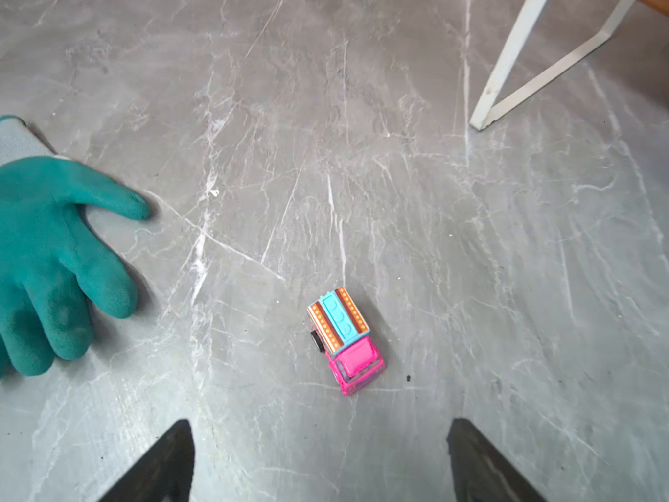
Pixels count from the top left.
In the pointing direction, the distance still to close between the jaws and the teal work glove is 13.4 cm.
To line the gripper up with the toy car, it needs to move 1.3 cm to the right.
The distance from the camera to the toy car is 18.1 cm.
To center on the teal work glove, the arm must translate left.
